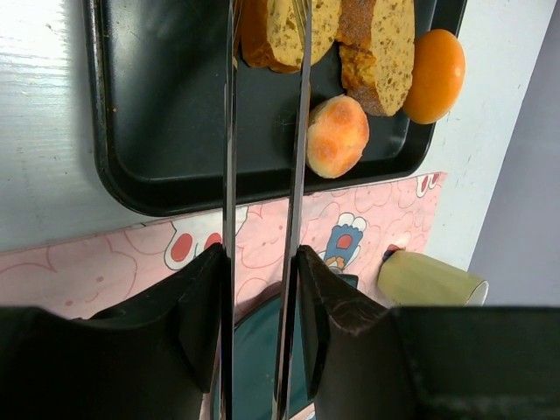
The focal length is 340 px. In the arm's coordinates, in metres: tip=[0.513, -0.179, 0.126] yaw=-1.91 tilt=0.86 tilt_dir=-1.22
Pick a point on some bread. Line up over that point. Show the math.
Bread: at (339, 129)
Spot straight below the gripper: (171, 200)
Gap right in the image ≈ 0.130 m
Gap up in the image ≈ 0.032 m
Image right, in the arm's axes = (cos(yaw), sin(yaw)) = (cos(-1.91), sin(-1.91)) = (-0.333, -0.943)
Image up, in the arm's axes = (-sin(yaw), cos(yaw)) = (0.943, -0.333)
Move = gap right · image right + gap up · image up = 0.130 · (-0.333, -0.943) + 0.032 · (0.943, -0.333) = (-0.013, -0.133) m
New position = tip + move = (0.513, -0.179) + (-0.013, -0.133) = (0.500, -0.312) m
Length of the move = √((-0.013)² + (-0.133)²) = 0.134 m
Lined up before the move (within 0.02 m)? 0.134 ≥ 0.02, so no
